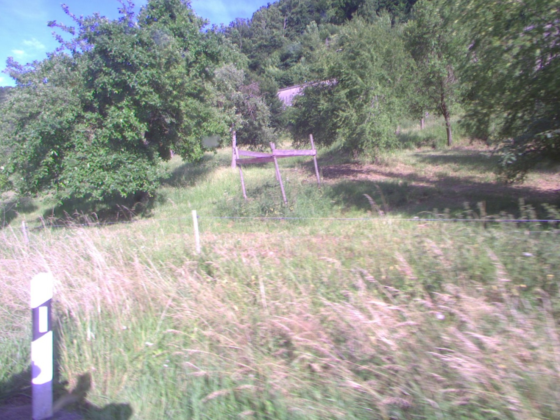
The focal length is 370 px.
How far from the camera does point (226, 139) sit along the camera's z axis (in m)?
17.7

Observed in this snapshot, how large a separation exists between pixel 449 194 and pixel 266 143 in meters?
19.1

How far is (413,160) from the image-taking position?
16.8 metres

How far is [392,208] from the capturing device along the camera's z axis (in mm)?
9980

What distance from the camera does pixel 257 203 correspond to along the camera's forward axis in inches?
407

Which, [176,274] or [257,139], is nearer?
[176,274]

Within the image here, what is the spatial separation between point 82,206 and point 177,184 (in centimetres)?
425

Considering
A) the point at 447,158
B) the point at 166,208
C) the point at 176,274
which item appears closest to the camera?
the point at 176,274

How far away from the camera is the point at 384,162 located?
16.8 metres

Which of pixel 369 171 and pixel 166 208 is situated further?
pixel 369 171

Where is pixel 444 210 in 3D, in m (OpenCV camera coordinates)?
(4.21, 0.02, 9.26)

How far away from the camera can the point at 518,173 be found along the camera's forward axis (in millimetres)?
8116

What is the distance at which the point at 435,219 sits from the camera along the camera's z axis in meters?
8.11

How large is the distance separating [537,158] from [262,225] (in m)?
6.41

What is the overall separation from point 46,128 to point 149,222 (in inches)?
150

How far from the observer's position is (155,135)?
16.7 meters

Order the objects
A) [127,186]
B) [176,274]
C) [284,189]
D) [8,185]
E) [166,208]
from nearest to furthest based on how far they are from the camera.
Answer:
[176,274] < [284,189] < [127,186] < [166,208] < [8,185]

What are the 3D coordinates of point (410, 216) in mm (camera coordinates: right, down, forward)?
(3132, 146, 8748)

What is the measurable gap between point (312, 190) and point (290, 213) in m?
1.25

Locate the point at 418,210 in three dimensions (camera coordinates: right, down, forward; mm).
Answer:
(3529, 17, 9266)

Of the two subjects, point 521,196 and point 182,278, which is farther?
point 521,196

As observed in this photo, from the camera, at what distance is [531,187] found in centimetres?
1082

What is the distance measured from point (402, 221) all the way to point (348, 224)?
4.15 feet
